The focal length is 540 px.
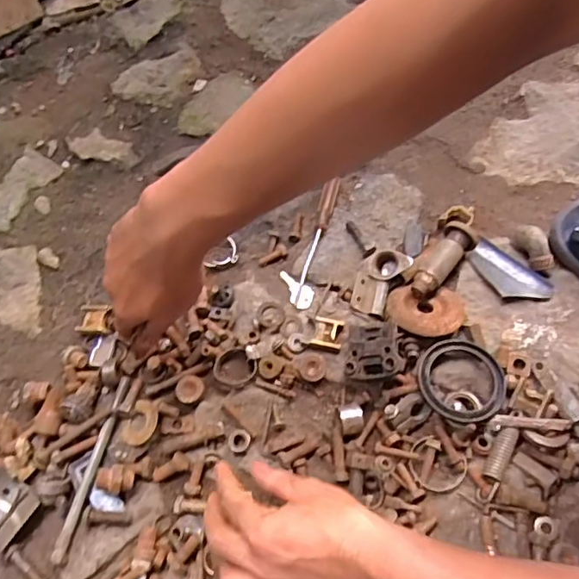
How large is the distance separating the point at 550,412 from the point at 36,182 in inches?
22.68

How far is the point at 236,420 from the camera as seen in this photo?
0.504 m

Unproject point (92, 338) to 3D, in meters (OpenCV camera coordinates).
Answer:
(-0.197, 0.048, 0.541)

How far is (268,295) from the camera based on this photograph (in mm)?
548

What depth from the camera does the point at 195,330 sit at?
1.765 ft

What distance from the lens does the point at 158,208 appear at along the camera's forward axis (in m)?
0.320

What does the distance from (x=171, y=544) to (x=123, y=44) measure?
0.598m

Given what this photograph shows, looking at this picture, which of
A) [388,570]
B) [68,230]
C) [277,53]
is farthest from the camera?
[277,53]

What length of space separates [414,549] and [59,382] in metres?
0.359

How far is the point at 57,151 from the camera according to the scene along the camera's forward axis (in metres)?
0.638

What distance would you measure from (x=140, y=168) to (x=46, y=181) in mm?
108

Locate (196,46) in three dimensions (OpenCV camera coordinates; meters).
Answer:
(-0.124, -0.323, 0.698)

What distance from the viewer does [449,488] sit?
0.477 m

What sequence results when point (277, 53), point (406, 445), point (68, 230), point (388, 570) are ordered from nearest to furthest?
point (388, 570), point (406, 445), point (68, 230), point (277, 53)

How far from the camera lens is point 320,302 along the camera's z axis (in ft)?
1.788

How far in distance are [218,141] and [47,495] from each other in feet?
1.167

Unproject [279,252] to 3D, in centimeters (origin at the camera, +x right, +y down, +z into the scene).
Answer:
(-1.1, -3.9, 56.1)

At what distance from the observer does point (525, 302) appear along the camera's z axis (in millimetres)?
533

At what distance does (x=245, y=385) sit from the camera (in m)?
0.515

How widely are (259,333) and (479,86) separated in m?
0.341

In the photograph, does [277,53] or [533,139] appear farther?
[277,53]

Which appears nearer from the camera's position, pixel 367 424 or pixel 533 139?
pixel 367 424

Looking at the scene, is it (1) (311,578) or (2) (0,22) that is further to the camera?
(2) (0,22)
